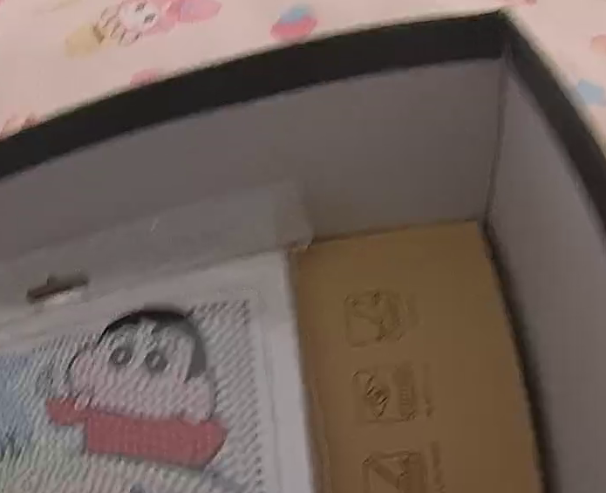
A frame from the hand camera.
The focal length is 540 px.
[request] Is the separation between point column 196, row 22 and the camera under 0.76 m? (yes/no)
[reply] yes
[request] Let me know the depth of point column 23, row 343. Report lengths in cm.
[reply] Looks like 17.4 cm.
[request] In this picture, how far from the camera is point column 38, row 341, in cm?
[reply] Roughly 17.3 cm from the viewpoint.
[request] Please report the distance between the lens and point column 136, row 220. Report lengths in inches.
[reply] Approximately 6.8 in.
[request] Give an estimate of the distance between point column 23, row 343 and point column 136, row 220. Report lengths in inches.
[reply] roughly 2.5 in
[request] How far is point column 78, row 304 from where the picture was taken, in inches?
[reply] It's about 7.0 in away.
